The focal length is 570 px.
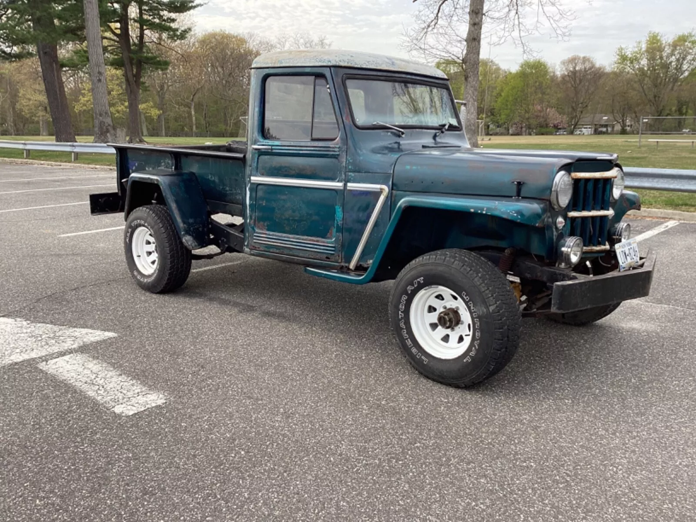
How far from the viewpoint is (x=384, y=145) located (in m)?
3.91

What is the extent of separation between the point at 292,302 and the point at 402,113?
1813 millimetres

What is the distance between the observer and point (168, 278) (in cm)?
482

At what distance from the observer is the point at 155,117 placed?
5797cm

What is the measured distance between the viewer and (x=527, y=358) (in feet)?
12.3

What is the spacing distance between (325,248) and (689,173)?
6.84 metres

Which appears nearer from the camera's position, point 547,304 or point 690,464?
point 690,464

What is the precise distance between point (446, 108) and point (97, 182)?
37.1ft

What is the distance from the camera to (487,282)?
3.08 meters

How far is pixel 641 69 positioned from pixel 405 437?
75.1 meters

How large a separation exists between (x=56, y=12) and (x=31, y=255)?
62.1ft

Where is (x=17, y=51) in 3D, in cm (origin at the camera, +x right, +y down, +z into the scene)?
(-1401, -886, 2400)

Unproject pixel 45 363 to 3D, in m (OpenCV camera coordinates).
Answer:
(-1.88, 0.64, 3.53)

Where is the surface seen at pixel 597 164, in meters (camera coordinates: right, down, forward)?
(1.49, -0.58, 3.37)

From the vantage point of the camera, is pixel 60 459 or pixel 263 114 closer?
pixel 60 459

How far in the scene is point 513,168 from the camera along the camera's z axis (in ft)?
10.3

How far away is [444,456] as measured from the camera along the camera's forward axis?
2584 millimetres

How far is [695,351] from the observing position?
381 cm

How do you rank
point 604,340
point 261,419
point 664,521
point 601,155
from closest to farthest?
point 664,521 → point 261,419 → point 601,155 → point 604,340

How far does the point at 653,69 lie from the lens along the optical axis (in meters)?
64.8

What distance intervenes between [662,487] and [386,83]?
3040mm

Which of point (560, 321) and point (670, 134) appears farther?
point (670, 134)

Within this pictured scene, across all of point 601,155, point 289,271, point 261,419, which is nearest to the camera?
point 261,419
